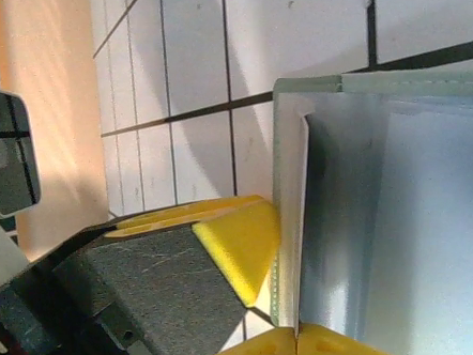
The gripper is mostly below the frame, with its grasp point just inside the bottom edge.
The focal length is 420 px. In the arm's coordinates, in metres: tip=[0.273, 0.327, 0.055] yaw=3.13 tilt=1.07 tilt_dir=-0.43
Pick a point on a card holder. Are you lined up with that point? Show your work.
Card holder: at (288, 168)
Spot straight below the gripper: (417, 313)
Offset right in the picture ≈ -0.060 m
Offset up in the picture ≈ 0.037 m
Picture right, in the arm's axes = (cos(yaw), sin(yaw)) = (cos(3.13), sin(3.13)) = (-1.000, 0.012)
Picture up, in the arm's axes = (-sin(yaw), cos(yaw)) = (-0.012, -1.000)
Move = offset right × picture right + offset up × picture up = -0.060 × (-1.000, 0.012) + 0.037 × (-0.012, -1.000) = (0.060, -0.038) m
Target = tip + move = (0.273, 0.327) + (0.060, -0.038) = (0.333, 0.289) m
Length of the move = √(0.060² + (-0.038)²) = 0.071 m
Lined up (within 0.02 m)? 0.071 ≥ 0.02, so no
